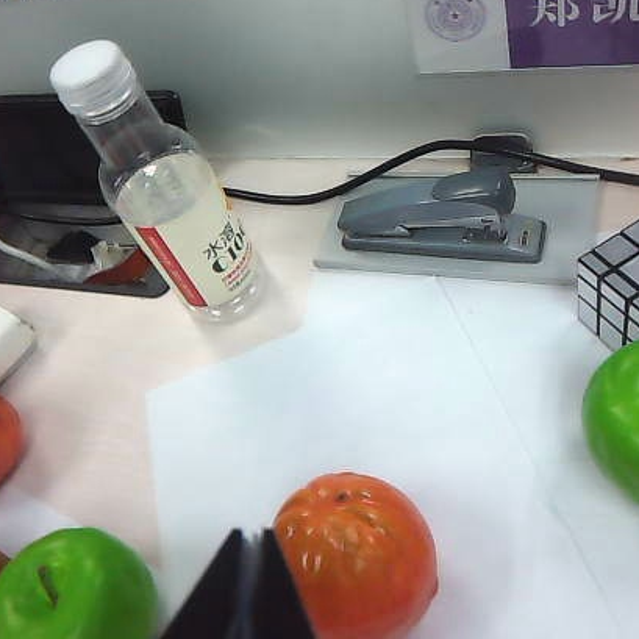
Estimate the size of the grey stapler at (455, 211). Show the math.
True span ≈ 11.8 cm
Opposite edges: (345, 203), (524, 216)
Span in pixels = sqrt((524 - 345)^2 + (216 - 203)^2) = 179 px
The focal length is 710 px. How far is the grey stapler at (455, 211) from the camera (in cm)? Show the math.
Distance from the camera = focal length * true span / span in pixels = 710 * 11.8 / 179 = 46.8 cm
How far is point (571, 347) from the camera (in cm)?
40.9
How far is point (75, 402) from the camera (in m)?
0.49
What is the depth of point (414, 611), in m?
0.31
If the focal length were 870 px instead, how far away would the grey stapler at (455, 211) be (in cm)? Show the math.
Distance from the camera = focal length * true span / span in pixels = 870 * 11.8 / 179 = 57.4 cm
